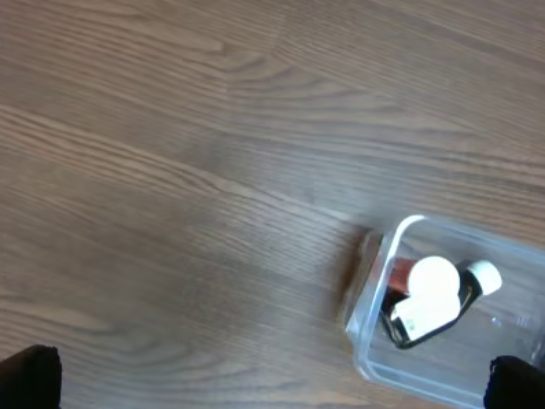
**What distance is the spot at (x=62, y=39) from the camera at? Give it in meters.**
Somewhere near 0.420 m.

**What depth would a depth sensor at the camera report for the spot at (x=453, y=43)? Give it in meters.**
The depth is 0.453 m.

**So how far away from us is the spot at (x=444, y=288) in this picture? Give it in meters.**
0.293 m, roughly.

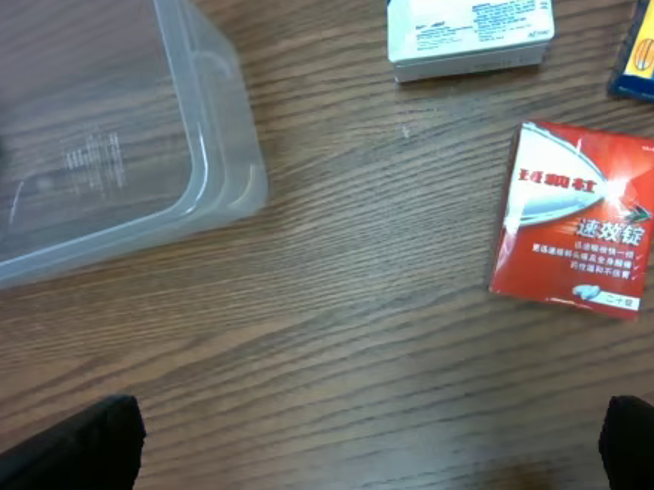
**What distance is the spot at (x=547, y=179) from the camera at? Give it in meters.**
Somewhere near 0.229 m.

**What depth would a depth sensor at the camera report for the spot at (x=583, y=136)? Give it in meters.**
The depth is 0.225 m.

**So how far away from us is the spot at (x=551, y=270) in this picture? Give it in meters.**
0.230 m, roughly.

